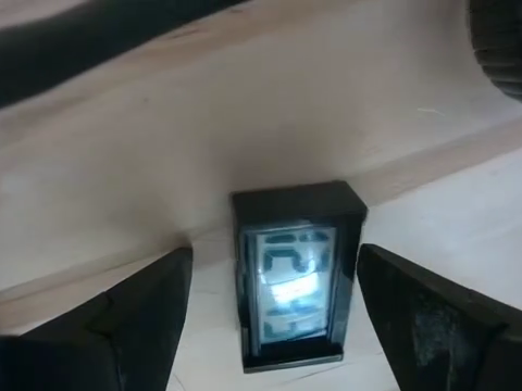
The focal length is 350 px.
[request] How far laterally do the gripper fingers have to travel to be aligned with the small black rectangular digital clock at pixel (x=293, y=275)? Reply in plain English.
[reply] 4 millimetres right, approximately.
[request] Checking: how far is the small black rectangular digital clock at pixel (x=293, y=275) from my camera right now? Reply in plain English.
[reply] 102 millimetres, roughly.
